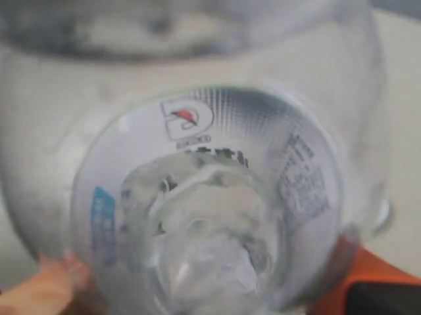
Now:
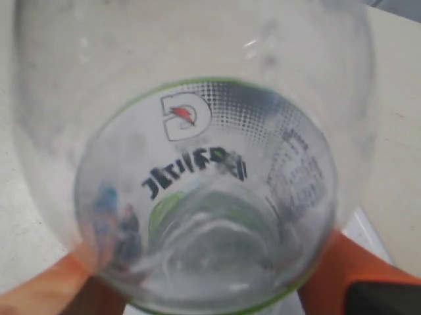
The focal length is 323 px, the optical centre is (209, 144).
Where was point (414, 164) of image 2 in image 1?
[358, 96]
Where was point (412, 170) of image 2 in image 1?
[356, 100]
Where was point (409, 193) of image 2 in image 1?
[355, 112]
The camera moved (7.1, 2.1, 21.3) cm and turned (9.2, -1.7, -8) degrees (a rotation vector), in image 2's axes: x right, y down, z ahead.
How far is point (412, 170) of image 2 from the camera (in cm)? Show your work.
Same point in image 1: (356, 100)
Lens distortion: small
With the camera's turn undone = (356, 100) rotated by (-9.2, 1.7, 8) degrees = (368, 173)
Shift in x = 368 - 412 = -44 px
Pixels from centre = 368 - 209 = 159 px
Depth = (focal length · move right - pixels from centre · move ahead) / shift = (323 · 7.1 - 159 · 21.3) / (-44) = (2293.3 - 3386.7) / (-44) = -1093.4 / (-44) = 24.9 cm
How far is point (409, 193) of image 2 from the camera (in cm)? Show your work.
Same point in image 1: (355, 112)
Lens distortion: small
With the camera's turn undone = (355, 112) rotated by (-9.2, 1.7, 8) degrees = (366, 185)
Shift in x = 366 - 409 = -43 px
Pixels from centre = 366 - 209 = 157 px
Depth = (focal length · move right - pixels from centre · move ahead) / shift = (323 · 7.1 - 157 · 21.3) / (-43) = (2293.3 - 3344.1) / (-43) = -1050.8 / (-43) = 24.4 cm
